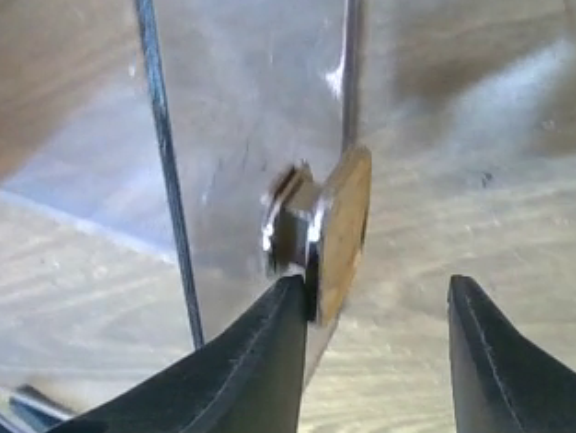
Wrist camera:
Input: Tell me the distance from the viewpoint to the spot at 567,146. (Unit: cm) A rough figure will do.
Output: 15
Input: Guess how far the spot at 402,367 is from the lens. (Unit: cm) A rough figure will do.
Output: 24
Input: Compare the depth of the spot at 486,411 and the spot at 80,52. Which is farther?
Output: spot at 80,52
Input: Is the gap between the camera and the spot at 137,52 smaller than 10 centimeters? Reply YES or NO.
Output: NO
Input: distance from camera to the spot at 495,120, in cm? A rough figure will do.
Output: 15
